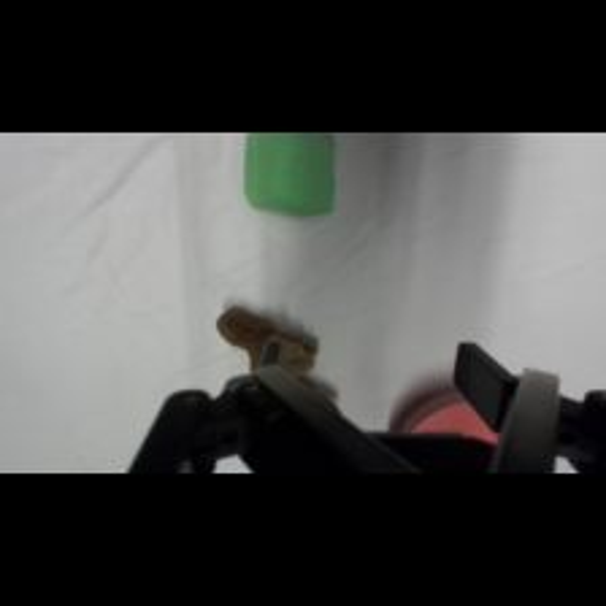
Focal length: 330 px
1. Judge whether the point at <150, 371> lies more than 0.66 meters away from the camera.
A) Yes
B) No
B
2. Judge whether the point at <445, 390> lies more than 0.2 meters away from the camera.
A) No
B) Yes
B
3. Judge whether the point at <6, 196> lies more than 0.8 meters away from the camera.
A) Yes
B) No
B
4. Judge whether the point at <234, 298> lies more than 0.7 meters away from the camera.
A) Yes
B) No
B
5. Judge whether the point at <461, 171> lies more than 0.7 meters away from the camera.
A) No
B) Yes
A
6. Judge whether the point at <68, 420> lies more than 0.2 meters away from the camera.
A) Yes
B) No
A
